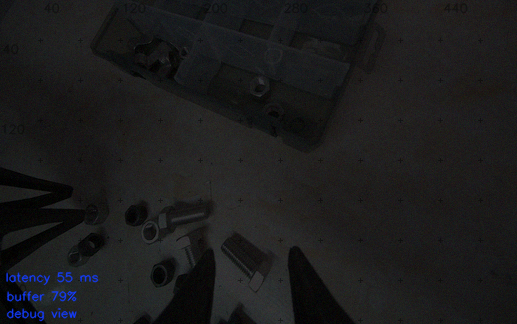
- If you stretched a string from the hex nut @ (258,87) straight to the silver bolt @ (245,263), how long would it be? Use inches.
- Approx. 7.0 inches.
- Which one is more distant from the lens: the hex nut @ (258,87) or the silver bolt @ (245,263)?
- The hex nut.
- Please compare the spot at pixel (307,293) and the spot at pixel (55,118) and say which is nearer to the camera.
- The spot at pixel (307,293).
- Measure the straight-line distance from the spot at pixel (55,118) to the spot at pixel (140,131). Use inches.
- Approx. 6.7 inches.
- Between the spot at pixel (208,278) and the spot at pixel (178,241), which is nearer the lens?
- The spot at pixel (208,278).
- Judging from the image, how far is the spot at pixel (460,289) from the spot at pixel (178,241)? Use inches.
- Approx. 9.7 inches.
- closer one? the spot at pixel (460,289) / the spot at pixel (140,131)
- The spot at pixel (460,289).
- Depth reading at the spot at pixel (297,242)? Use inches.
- Approx. 7.1 inches.
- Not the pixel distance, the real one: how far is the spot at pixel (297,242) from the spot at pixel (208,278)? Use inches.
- Approx. 4.8 inches.
